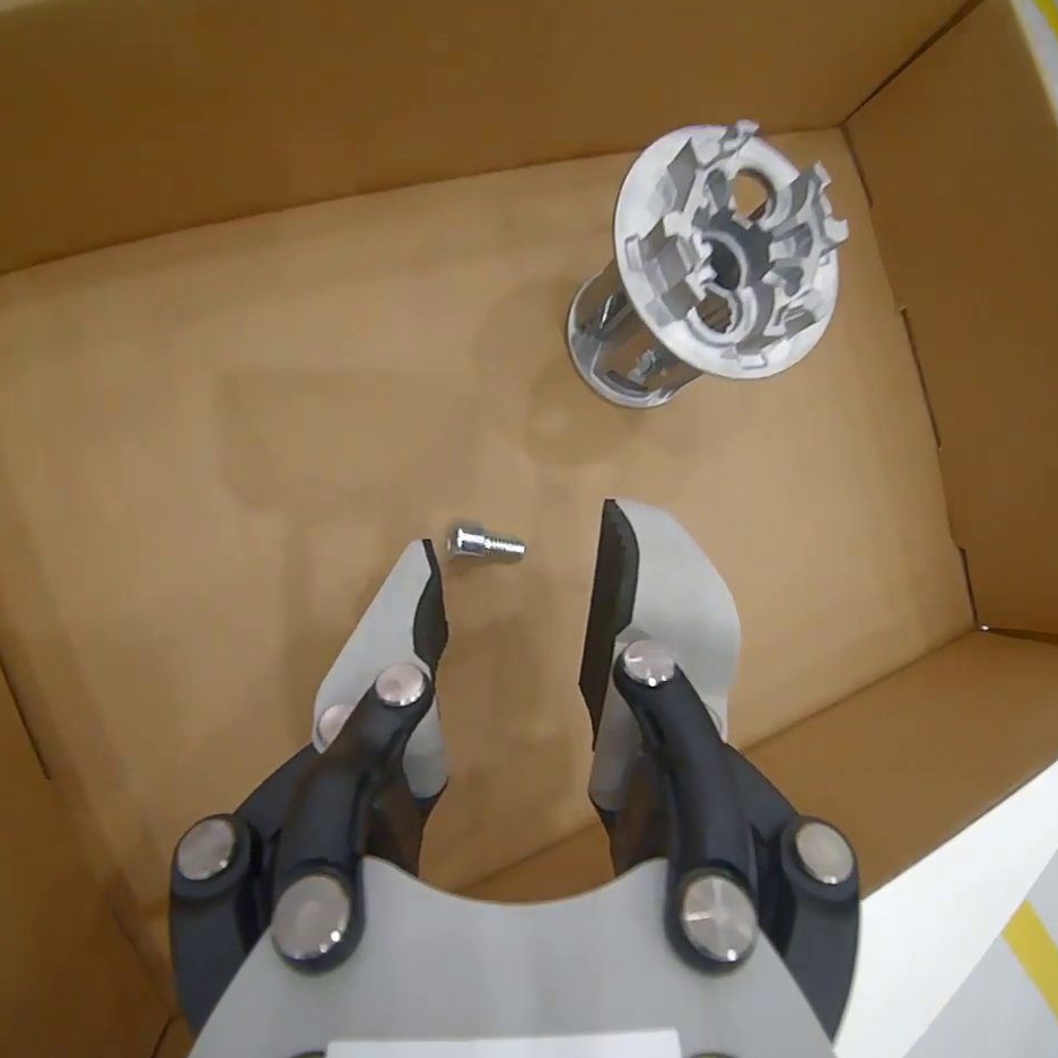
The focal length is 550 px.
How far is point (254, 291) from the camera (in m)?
0.146
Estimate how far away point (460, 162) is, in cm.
15.1
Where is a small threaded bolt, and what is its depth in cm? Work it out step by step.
Pixel: (468, 539)
Edge pixels: (447, 536), (526, 546)
Apparent size = sqrt((526 - 447)^2 + (546 - 536)^2) = 80 px
True size ≈ 2.2 cm
Distance = focal length * true size / apparent size = 550 * 2.2 / 80 = 15.1 cm
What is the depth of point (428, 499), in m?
0.154
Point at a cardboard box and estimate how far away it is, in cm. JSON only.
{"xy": [146, 422], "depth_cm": 13.9}
